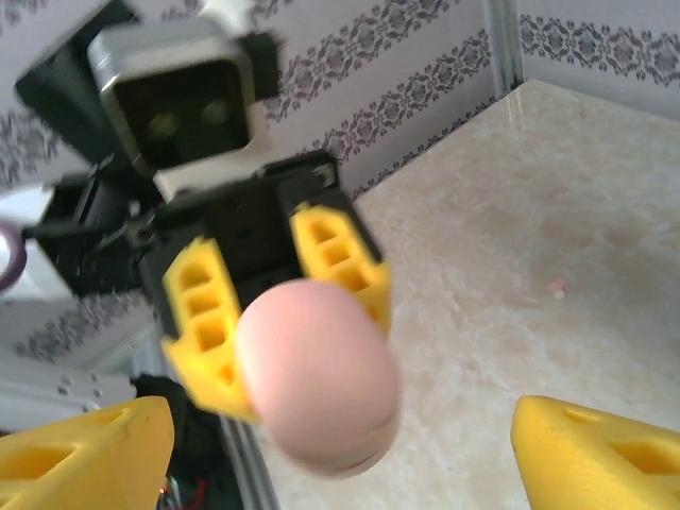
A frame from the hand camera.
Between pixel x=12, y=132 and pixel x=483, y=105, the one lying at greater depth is pixel x=483, y=105.
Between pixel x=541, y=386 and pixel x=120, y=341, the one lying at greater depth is pixel x=120, y=341.
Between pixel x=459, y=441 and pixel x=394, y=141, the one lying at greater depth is pixel x=394, y=141.
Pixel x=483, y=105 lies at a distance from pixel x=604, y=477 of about 88.2 cm.
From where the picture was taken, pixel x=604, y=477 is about 6.3 cm away.
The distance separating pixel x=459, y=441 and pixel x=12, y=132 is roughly 64.7 cm.
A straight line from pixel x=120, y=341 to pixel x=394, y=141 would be 62.0 cm long.
